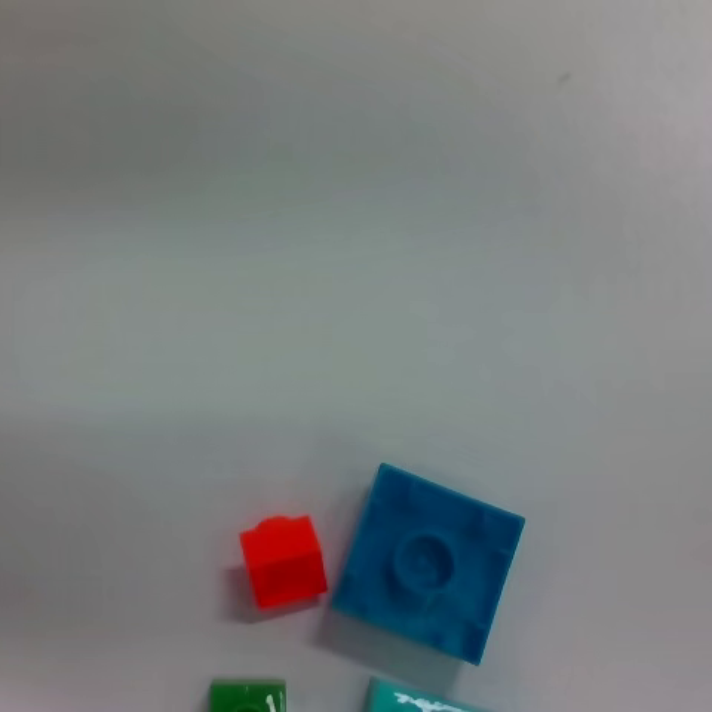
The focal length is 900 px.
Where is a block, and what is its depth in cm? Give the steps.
Location: (430, 556)
Endpoints: (356, 535), (500, 591)
Span in the image = sqrt((500 - 356)^2 + (591 - 535)^2) = 155 px
Actual span: about 3.1 cm
Depth = focal length * actual span / span in the image = 900 * 3.1 / 155 = 18.0 cm
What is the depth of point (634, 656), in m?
0.190
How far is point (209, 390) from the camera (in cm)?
20.6
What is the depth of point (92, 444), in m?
0.204
